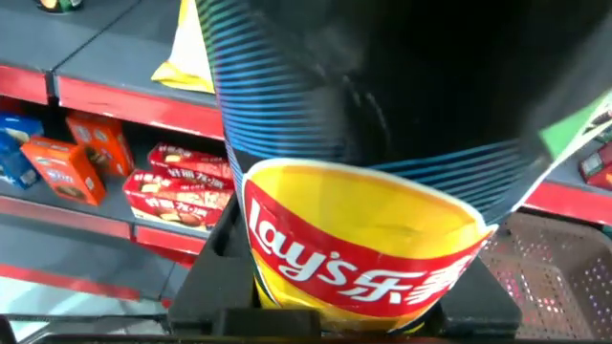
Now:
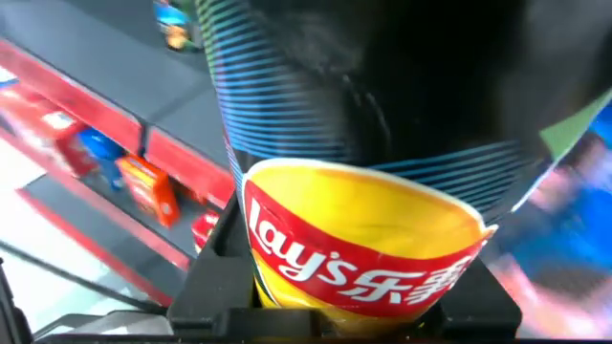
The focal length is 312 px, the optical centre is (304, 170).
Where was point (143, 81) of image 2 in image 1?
[31, 42]
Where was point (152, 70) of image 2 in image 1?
[35, 32]
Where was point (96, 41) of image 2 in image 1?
out of view
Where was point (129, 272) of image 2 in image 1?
[66, 280]
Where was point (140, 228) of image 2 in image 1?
[67, 214]
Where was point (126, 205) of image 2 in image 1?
[44, 197]
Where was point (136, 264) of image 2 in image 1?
[71, 270]
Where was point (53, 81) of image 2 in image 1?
out of view
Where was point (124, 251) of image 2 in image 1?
[53, 263]
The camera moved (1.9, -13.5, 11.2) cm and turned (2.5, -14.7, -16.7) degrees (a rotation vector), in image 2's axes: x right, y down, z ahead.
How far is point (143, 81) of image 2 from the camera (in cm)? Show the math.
In image 1: (31, 42)
Lens distortion: small
Corrected for the turn = (31, 42) rotated by (-2.5, 14.7, 16.7) degrees = (187, 24)
Shift in y = 24 - 81 = -57 px
Pixels from centre = 24 - 170 = -146 px
Depth = (focal length · move down - pixels from centre · move ahead) / shift = (312 · (-13.5) - (-146) · 11.2) / (-57) = (-4212 - (-1635.2)) / (-57) = -2576.8 / (-57) = 45.2 cm
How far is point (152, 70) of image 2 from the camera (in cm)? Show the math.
In image 1: (35, 32)
Lens distortion: small
Corrected for the turn = (35, 32) rotated by (-2.5, 14.7, 16.7) degrees = (192, 17)
Shift in y = 17 - 70 = -53 px
Pixels from centre = 17 - 170 = -153 px
Depth = (focal length · move down - pixels from centre · move ahead) / shift = (312 · (-13.5) - (-153) · 11.2) / (-53) = (-4212 - (-1713.6)) / (-53) = -2498.4 / (-53) = 47.1 cm
